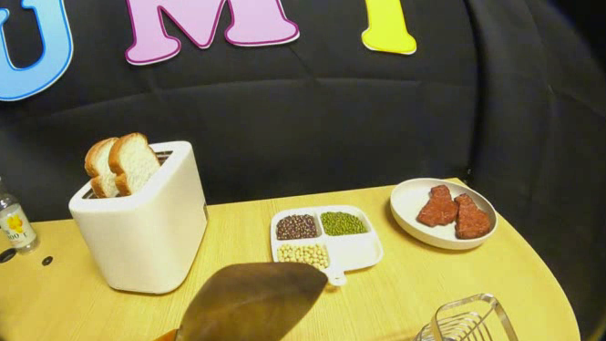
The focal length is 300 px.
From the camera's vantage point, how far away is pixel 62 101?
1.547ft

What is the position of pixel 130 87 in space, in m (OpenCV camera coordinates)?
(-0.346, -0.214, 0.525)

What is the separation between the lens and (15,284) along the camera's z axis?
288 millimetres

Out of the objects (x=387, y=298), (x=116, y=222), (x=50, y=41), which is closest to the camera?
(x=116, y=222)

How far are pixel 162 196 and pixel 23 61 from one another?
55.7 centimetres

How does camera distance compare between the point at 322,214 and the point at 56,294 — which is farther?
the point at 322,214

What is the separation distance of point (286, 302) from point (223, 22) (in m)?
0.63

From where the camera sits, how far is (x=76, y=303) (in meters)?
0.28

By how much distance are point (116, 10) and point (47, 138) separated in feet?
1.24

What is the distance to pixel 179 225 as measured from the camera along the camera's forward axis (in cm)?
36.5

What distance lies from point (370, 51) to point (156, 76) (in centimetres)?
50.7

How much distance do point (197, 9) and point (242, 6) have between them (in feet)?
0.32

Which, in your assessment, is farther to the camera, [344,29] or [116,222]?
[344,29]

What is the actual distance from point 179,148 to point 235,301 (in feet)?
1.32

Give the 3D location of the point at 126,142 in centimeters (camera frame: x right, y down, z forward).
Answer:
(-22.2, -4.7, 32.6)

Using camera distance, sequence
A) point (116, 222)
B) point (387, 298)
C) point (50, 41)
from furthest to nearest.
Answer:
point (50, 41)
point (387, 298)
point (116, 222)

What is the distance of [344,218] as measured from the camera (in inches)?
19.51

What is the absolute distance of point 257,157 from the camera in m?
0.67

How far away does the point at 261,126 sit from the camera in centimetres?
64.8

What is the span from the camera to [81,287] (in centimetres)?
31.7

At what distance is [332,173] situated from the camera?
2.455ft

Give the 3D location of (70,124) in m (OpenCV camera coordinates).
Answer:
(-0.499, -0.138, 0.496)

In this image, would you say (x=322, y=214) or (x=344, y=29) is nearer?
(x=322, y=214)
